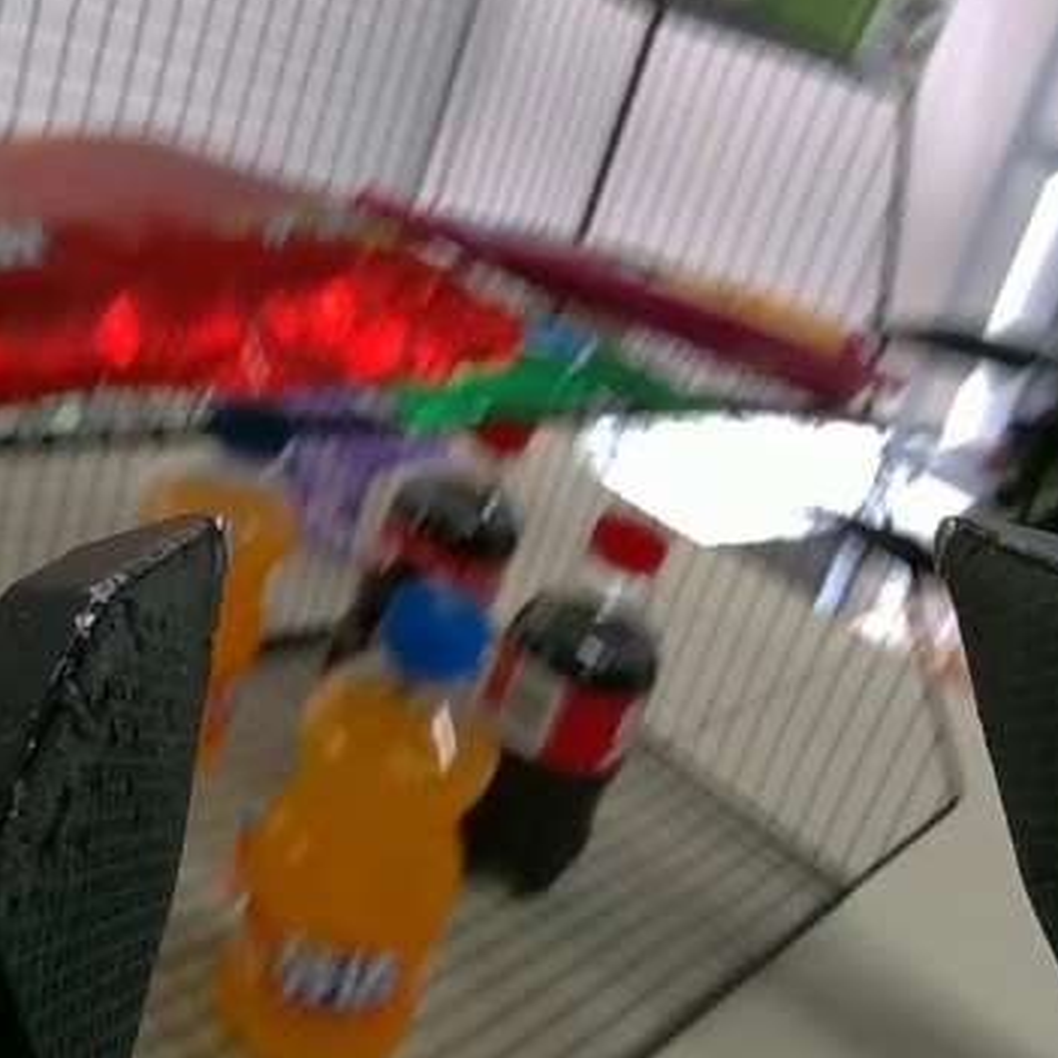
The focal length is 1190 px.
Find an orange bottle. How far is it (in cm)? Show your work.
Location: (351, 863)
Edge pixels: (273, 803), (459, 874)
Apparent span = √((459 − 273)² + (874 − 803)²) = 199 px
Actual span ≈ 5.3 cm
Distance = focal length × actual span / apparent span = 1190 × 5.3 / 199 = 31.7 cm
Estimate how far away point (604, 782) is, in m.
0.429
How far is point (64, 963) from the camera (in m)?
0.066
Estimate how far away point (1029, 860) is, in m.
0.087
